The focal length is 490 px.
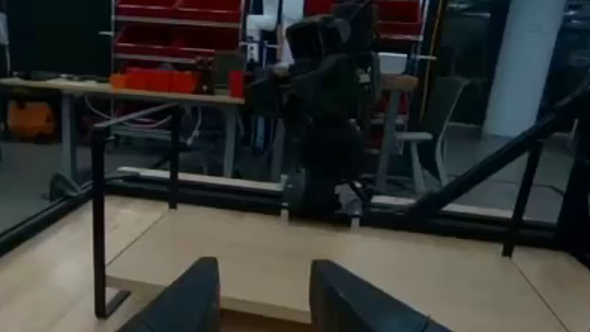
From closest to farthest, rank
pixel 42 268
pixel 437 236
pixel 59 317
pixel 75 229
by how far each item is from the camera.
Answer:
pixel 59 317 < pixel 42 268 < pixel 75 229 < pixel 437 236

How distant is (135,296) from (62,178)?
1.287ft

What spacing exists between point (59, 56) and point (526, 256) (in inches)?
155.38

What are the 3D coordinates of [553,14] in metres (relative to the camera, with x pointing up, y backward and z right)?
(1.232, -4.382, 2.092)

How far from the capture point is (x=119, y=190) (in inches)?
32.00

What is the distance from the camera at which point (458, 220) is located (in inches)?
32.02

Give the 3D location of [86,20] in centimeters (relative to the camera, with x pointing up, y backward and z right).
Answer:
(117.4, -380.3, -168.0)

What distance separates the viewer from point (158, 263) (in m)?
0.46

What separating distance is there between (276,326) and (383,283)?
0.386ft

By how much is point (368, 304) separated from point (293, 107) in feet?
1.83

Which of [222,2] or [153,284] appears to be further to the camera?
[222,2]

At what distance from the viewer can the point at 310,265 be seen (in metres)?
0.52

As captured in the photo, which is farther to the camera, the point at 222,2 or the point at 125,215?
the point at 222,2

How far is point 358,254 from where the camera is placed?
56.9 cm

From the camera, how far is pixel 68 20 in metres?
3.80

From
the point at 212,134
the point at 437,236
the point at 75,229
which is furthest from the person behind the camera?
the point at 212,134

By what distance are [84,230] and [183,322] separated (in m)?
0.63

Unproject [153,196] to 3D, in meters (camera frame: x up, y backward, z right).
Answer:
(-0.051, -0.803, -0.241)

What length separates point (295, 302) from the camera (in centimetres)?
43.0

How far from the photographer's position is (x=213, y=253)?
0.52 m

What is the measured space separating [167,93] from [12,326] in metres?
2.81

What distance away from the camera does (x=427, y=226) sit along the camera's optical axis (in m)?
0.77
